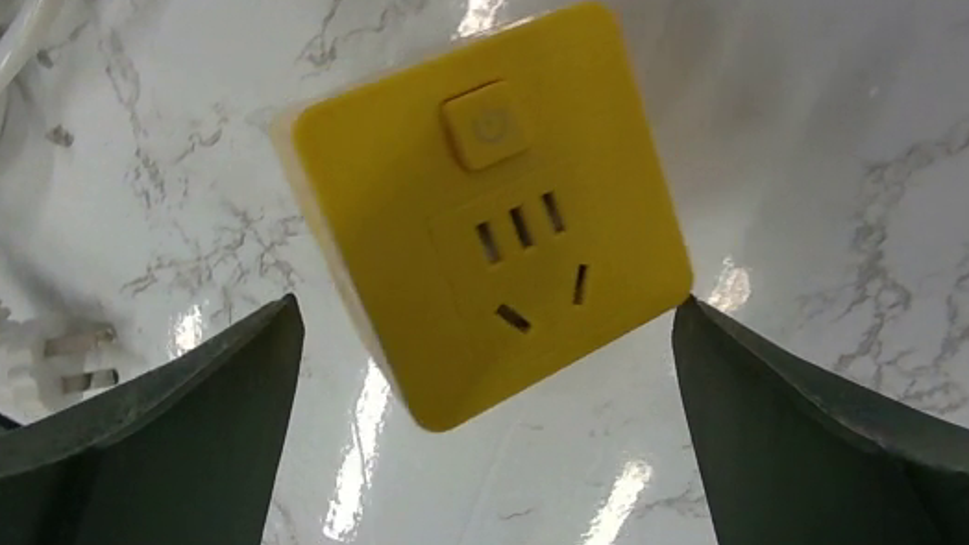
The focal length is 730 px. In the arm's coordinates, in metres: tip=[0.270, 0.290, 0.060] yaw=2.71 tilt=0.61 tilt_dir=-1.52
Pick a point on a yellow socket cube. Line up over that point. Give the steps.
Yellow socket cube: at (516, 272)
Spot straight below the gripper: (484, 318)
Offset right in the image ≈ 0.011 m
Offset up in the image ≈ 0.018 m
Image right, in the arm's axes = (cos(yaw), sin(yaw)) = (cos(2.71), sin(2.71)) = (-0.908, 0.418)
Image up, in the arm's axes = (-sin(yaw), cos(yaw)) = (-0.418, -0.908)
Move = offset right * image right + offset up * image up = 0.011 * (-0.908, 0.418) + 0.018 * (-0.418, -0.908) = (-0.018, -0.012) m
New position = tip + move = (0.270, 0.290) + (-0.018, -0.012) = (0.252, 0.278) m
Length of the move = sqrt((-0.018)^2 + (-0.012)^2) = 0.022 m
Already lined up (within 0.02 m)? 0.022 >= 0.02, so no
